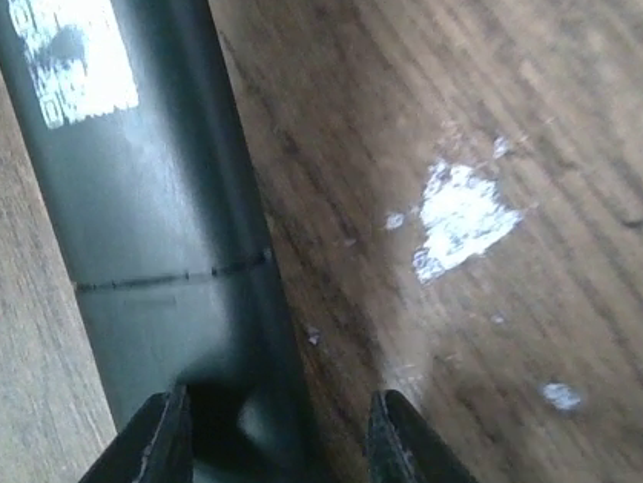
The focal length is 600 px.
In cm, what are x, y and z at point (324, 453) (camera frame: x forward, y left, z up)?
(10.3, 0.0, -3.6)

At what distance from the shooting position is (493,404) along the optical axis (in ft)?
0.331

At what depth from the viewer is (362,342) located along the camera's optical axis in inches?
4.35

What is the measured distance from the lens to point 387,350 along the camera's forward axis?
0.109 meters

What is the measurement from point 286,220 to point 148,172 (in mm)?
36

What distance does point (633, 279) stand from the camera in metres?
0.092

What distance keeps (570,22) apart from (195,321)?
7.5 centimetres

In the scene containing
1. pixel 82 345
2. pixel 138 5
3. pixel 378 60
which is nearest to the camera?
pixel 138 5

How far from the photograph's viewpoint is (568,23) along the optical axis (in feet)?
0.312

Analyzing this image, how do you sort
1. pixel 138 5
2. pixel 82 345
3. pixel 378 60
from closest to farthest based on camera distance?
pixel 138 5
pixel 378 60
pixel 82 345

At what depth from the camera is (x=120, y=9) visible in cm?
7.9

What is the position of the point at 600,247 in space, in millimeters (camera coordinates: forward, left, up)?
(94, -43, -1)

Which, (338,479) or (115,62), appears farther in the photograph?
(338,479)

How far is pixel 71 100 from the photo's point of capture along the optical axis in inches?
3.42

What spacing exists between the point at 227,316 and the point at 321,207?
0.111ft

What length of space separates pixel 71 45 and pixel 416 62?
0.189 ft

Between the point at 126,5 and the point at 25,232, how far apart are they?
0.091 m

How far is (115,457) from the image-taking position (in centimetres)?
6.8

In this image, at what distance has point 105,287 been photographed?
0.321 feet

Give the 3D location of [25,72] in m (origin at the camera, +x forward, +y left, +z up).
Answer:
(0.089, 0.046, 0.026)

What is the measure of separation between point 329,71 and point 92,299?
0.060 metres

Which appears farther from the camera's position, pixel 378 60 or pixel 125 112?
pixel 378 60

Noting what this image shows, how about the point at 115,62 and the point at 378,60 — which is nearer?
the point at 115,62
